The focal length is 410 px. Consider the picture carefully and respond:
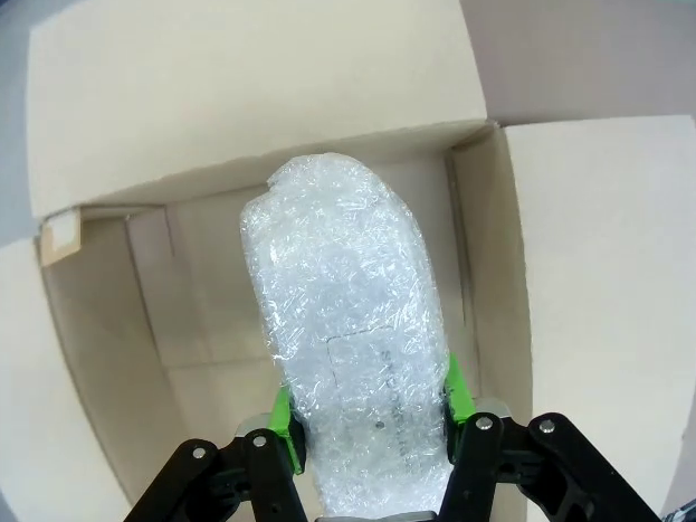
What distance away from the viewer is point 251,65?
160 millimetres

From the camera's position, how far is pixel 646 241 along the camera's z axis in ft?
0.538

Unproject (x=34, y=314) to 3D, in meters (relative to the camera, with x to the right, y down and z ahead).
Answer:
(-0.181, 0.030, 0.181)

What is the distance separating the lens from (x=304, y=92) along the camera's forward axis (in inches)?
6.32

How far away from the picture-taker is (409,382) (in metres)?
0.121

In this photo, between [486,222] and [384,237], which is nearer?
[384,237]

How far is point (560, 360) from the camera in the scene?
177 millimetres

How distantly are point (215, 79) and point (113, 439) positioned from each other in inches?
8.72

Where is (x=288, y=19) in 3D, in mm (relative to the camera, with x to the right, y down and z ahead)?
(-26, -107, 156)

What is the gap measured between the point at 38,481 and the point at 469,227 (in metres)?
0.348

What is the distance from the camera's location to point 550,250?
16.8 centimetres

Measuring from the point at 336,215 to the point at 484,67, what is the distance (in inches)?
8.20

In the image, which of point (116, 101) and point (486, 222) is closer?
point (116, 101)

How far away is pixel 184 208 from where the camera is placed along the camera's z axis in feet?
0.905

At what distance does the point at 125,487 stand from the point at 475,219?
285 mm

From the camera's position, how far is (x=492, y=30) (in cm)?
24.7

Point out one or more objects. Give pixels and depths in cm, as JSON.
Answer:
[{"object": "open box", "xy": [217, 96], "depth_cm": 16.2}]

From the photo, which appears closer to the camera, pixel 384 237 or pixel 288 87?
pixel 384 237
